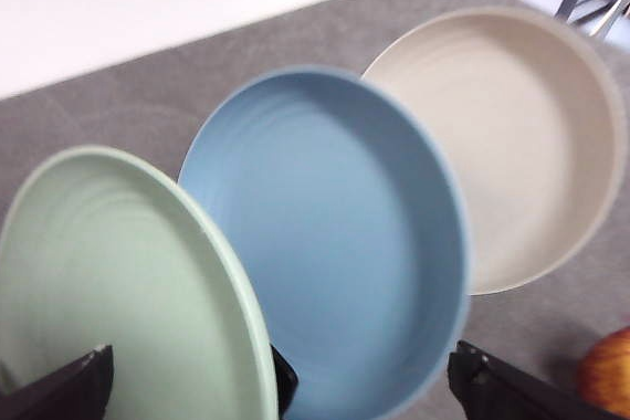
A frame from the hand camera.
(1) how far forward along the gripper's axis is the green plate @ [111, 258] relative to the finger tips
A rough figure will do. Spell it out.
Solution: Five inches.
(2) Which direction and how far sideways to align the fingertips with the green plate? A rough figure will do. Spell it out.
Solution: Left by three inches.
